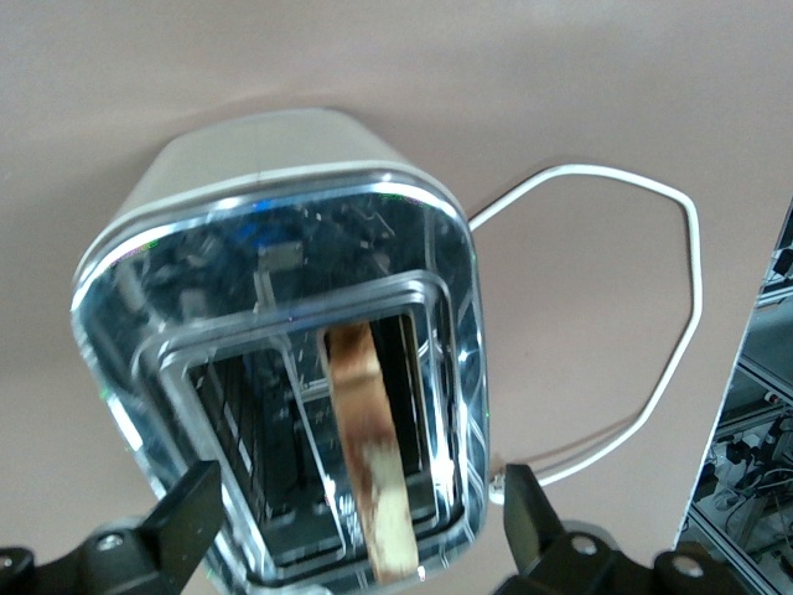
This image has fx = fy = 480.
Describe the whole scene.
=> A toaster with a white body and a reflective metal top stands on a pale, pinkish-beige surface, with a browned slice of bread sticking out of one of its two slots. A white cord curves across the surface to the right of it, and two black gripper fingers reach in from the bottom. Past the surface's edge on the right, metal framing and tangled cables can be seen.
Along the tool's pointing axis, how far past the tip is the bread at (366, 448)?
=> 29mm.
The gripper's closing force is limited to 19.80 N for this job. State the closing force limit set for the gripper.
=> The closing force limit is 19.80 N.
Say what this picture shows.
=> A toaster with a shiny top and a browned slice of bread in one slot sits on a pale surface, with black gripper fingers at the bottom edge of the view.
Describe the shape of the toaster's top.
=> It is a rectangle with rounded corners.
